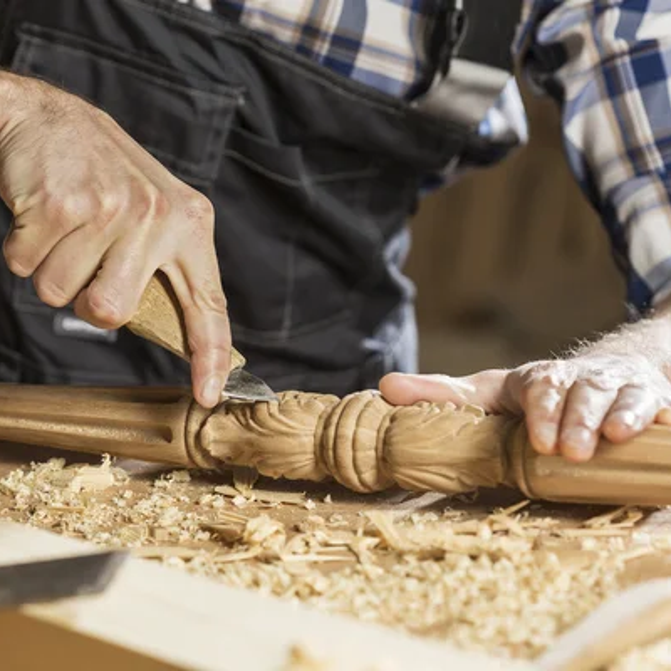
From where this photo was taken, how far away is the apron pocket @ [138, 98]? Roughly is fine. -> Around 1003mm
